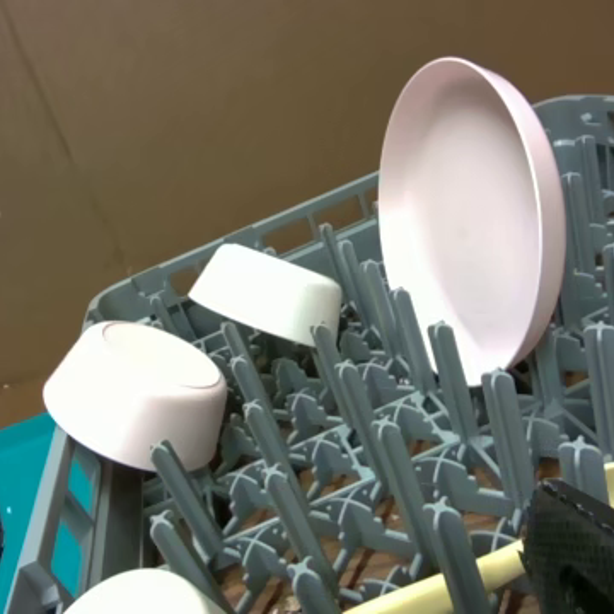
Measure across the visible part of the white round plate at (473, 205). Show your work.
Real size ≈ 17.3 cm
Edge pixels: (465, 63), (478, 383)
Size in the image = √((478 - 465)² + (383 - 63)²) = 320 px
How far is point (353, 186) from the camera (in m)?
0.51
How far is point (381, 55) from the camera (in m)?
0.53
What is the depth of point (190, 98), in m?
0.54
